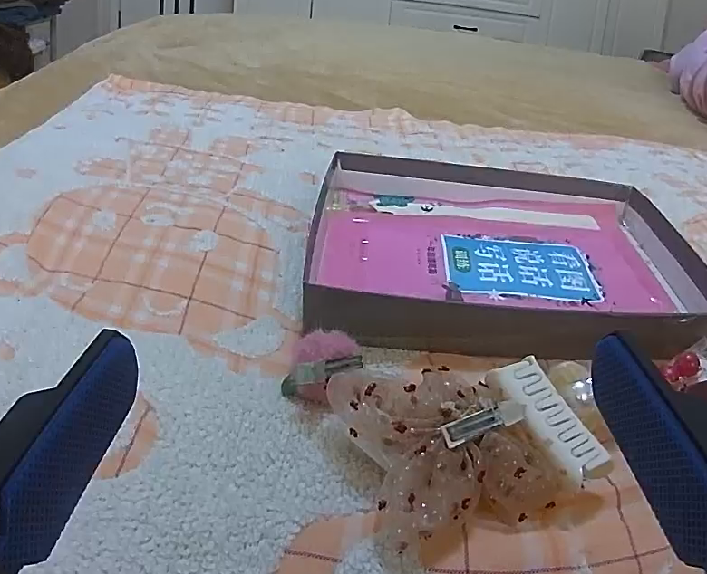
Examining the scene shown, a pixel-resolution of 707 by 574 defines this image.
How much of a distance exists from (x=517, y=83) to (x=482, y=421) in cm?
100.7

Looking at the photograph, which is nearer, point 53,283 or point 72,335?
point 72,335

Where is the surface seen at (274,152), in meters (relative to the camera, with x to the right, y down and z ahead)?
(-0.085, -0.142, 0.580)

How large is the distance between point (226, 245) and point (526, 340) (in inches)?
8.78

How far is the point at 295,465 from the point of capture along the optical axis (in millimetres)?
248

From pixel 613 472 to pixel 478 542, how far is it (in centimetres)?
8.7

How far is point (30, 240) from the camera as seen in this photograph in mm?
374

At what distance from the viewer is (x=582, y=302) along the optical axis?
0.392 metres

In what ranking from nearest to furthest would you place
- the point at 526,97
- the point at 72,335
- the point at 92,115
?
1. the point at 72,335
2. the point at 92,115
3. the point at 526,97

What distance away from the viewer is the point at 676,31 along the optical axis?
2.413 m

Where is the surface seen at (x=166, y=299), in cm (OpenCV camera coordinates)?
(-12.0, 1.1, 34.6)

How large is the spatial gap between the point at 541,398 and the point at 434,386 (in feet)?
0.172

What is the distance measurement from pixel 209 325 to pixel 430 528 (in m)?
0.188

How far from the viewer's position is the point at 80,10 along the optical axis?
267.9 cm

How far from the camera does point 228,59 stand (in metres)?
0.996

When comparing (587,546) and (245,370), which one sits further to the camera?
(245,370)

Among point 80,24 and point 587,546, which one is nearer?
point 587,546

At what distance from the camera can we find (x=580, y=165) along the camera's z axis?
63.2cm

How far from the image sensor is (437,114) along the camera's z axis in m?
0.781

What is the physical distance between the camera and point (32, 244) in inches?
14.60

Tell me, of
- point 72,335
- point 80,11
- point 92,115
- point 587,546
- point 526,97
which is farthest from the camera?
point 80,11

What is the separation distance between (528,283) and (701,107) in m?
0.971

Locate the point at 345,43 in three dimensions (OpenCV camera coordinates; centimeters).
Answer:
(-2.0, -57.8, 124.5)
